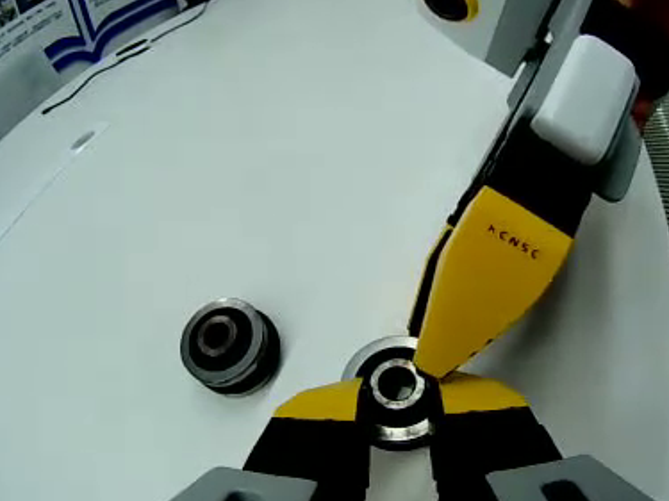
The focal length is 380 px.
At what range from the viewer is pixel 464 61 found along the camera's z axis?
12.68 inches

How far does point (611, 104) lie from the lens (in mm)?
69

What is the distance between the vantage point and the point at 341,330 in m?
0.17

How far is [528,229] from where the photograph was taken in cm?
8.7

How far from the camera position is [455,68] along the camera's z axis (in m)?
0.31

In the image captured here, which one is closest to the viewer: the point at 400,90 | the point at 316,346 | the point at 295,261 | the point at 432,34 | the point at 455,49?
the point at 316,346

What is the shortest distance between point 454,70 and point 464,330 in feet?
0.97

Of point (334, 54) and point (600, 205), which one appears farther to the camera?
point (334, 54)

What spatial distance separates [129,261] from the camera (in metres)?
0.23

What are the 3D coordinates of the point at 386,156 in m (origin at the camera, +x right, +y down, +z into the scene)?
(0.034, -0.063, 0.243)

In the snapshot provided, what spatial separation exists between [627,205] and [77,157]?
1.768ft

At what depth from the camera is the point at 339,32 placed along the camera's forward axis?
449 millimetres

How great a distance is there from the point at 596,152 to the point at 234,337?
143 mm

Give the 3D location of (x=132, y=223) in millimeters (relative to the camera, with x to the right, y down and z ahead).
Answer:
(-154, -16, 258)

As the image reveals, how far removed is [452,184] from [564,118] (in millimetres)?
139

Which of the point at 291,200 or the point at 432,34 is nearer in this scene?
the point at 291,200

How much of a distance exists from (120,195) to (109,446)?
0.705ft

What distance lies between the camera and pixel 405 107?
0.28m

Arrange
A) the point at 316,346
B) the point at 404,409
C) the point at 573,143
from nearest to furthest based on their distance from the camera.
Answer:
the point at 573,143, the point at 404,409, the point at 316,346

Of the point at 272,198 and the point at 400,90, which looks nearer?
the point at 272,198

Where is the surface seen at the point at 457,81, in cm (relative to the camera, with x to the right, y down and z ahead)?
(10.6, -14.9, 29.5)

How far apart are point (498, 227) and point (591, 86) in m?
0.04

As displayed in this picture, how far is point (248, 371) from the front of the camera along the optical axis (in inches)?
5.75
